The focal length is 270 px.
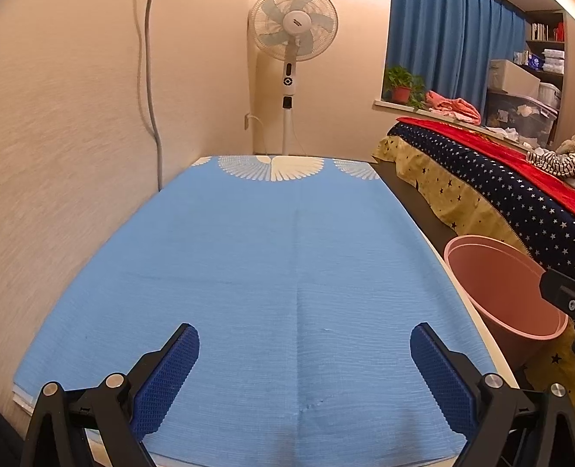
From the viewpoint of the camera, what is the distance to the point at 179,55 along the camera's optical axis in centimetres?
43.5

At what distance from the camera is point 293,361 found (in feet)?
0.646

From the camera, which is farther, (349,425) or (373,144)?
(373,144)

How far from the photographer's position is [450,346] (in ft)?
0.663

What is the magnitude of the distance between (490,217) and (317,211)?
39.8 cm

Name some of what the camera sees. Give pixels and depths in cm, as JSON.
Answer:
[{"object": "blue cloth", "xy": [262, 280], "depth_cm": 28.3}]

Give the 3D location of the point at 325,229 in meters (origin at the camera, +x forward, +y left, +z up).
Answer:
(0.385, -0.056, 0.007)

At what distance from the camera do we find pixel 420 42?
65.45 inches

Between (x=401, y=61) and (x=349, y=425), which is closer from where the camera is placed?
(x=349, y=425)

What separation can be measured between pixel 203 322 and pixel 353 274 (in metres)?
0.171

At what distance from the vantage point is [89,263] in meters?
0.275

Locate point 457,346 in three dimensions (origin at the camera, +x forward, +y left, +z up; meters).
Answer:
(0.199, -0.161, -0.106)

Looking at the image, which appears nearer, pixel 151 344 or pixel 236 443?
pixel 236 443

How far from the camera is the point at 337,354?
204 mm

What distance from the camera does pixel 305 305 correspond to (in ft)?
0.831

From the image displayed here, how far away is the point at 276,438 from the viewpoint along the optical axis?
0.458 feet

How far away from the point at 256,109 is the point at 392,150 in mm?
872

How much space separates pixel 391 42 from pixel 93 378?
257.2 cm
